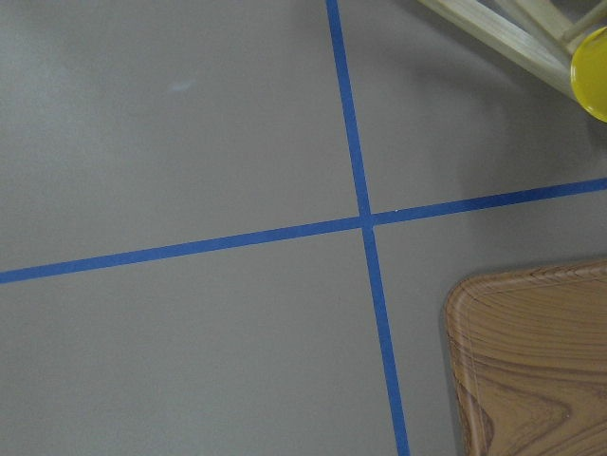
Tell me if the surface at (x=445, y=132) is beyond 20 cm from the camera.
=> yep
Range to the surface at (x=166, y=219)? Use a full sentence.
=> The depth of the surface at (x=166, y=219) is 38.2 cm.
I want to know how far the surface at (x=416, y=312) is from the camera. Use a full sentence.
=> The surface at (x=416, y=312) has a depth from the camera of 37.3 cm.
